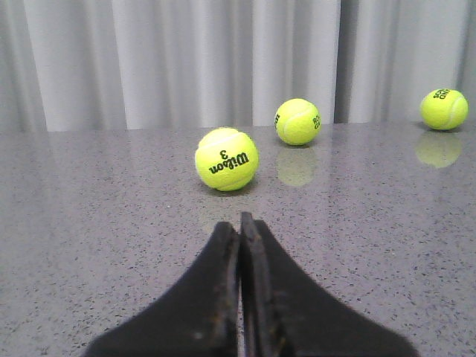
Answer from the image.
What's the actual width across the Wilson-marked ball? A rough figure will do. Approx. 7 cm
